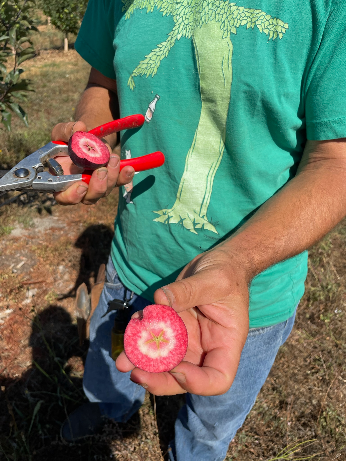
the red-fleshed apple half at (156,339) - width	6.3 cm
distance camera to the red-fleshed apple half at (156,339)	43.8 cm
